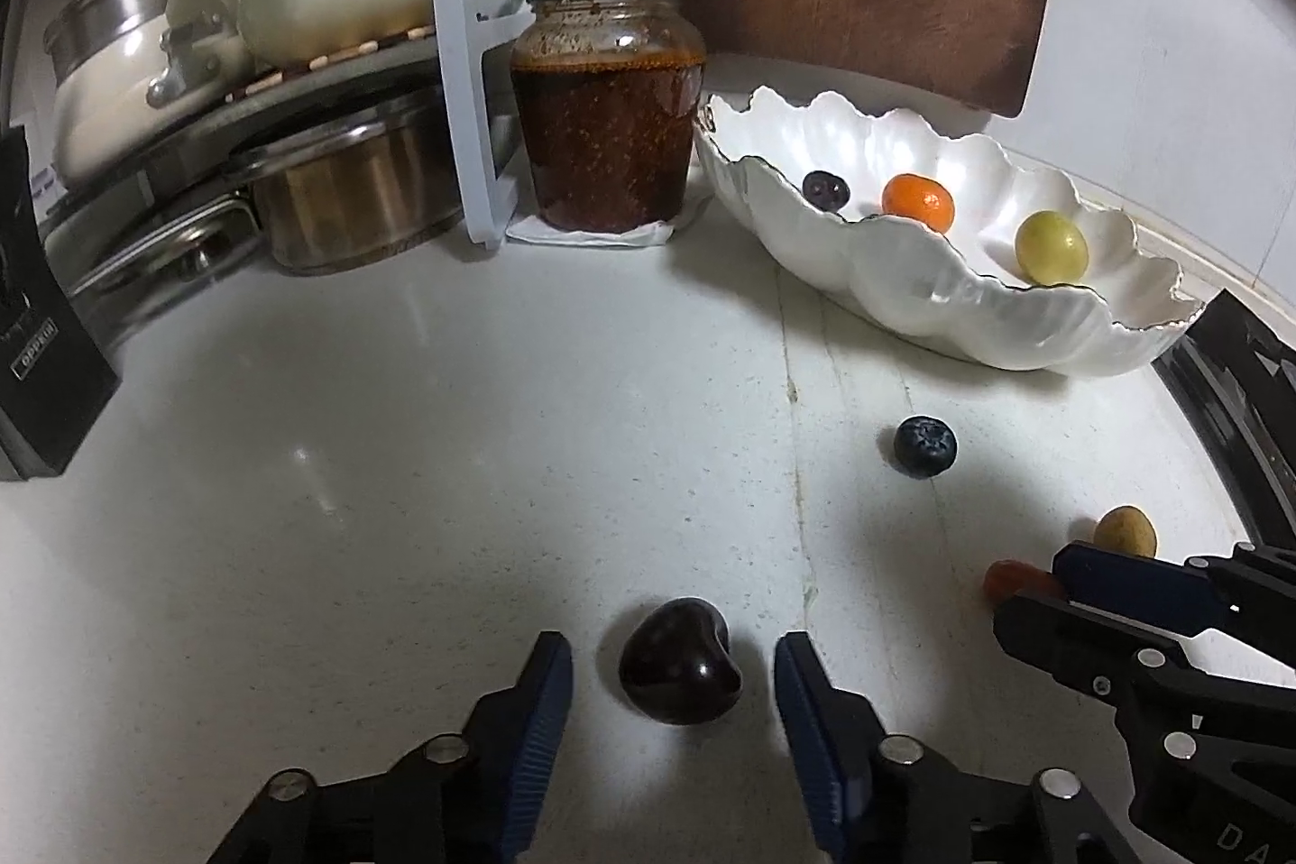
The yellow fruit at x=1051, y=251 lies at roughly 238 millimeters from the camera.
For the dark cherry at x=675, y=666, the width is 25 millimeters.
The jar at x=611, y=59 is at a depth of 193 millimeters.
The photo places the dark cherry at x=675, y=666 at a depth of 114 millimeters.
